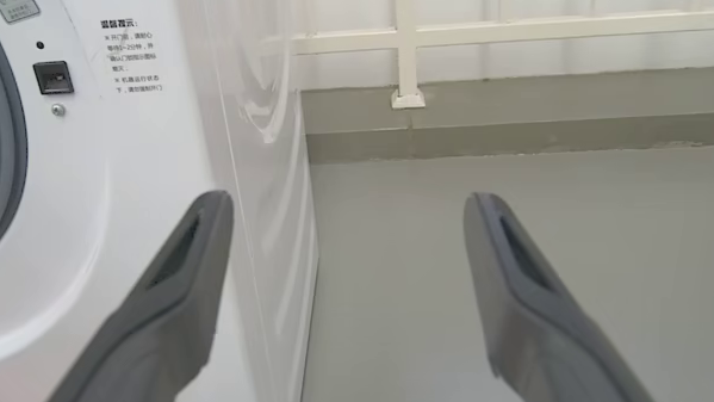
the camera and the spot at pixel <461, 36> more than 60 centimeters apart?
Yes.
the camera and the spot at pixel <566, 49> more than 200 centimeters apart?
No.
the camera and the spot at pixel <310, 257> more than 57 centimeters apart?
Yes.
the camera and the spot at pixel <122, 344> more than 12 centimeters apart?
No.
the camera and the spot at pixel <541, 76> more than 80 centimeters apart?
Yes.
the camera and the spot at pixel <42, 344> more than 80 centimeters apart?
No.
